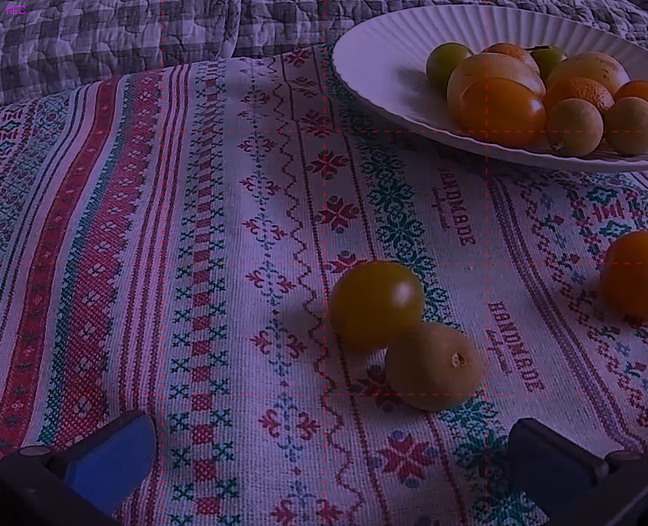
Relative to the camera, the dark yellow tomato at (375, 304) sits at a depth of 17.2 centimetres.
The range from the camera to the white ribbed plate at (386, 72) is 29.4 centimetres.
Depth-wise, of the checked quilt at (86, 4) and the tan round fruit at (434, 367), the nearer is the tan round fruit.
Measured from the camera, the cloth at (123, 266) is 20.5 centimetres away.
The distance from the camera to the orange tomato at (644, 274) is 17.7 centimetres.
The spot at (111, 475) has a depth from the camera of 11.1 centimetres.
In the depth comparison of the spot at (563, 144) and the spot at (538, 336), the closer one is the spot at (538, 336).
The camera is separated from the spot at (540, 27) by 33.8 centimetres.
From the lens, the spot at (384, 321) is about 17.1 centimetres away.
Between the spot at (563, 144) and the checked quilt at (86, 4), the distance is 33.5 centimetres.
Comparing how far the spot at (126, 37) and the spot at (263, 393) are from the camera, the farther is the spot at (126, 37).
